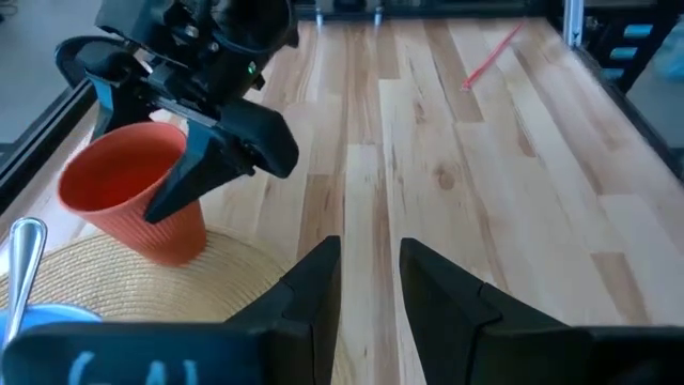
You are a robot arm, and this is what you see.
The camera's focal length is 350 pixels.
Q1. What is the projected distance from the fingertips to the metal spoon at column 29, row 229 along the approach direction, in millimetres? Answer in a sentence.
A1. The along-axis distance from the fingertips to the metal spoon at column 29, row 229 works out to 104 millimetres.

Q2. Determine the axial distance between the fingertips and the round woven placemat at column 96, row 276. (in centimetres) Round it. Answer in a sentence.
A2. Along the tool axis, the round woven placemat at column 96, row 276 sits beyond the tool tip by 17 centimetres.

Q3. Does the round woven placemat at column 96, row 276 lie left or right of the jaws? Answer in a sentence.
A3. To reach the round woven placemat at column 96, row 276, the hand has to go left.

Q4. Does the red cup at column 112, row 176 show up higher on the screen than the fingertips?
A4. Yes.

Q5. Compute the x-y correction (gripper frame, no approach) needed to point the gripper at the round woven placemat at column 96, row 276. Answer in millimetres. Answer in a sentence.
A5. In the gripper frame, pointing the fingers straight at the round woven placemat at column 96, row 276 calls for a shift of 236 millimetres left and 120 millimetres down.

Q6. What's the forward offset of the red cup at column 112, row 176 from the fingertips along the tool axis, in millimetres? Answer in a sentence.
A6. Moving straight along its axis, the tool tip reaches the level of the red cup at column 112, row 176 after 160 millimetres.

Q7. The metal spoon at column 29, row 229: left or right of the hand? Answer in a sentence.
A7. Horizontally, the metal spoon at column 29, row 229 is offset from the gripper to the left.

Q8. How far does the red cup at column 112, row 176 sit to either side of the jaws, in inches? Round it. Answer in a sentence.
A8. Lining my fingers up with the red cup at column 112, row 176 takes a sideways move of 8 inches left.

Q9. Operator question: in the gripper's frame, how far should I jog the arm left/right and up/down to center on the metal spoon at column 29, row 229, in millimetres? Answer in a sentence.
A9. The in-plane displacement from the gripper axis to the metal spoon at column 29, row 229 amounts to 215 millimetres left and 41 millimetres down.

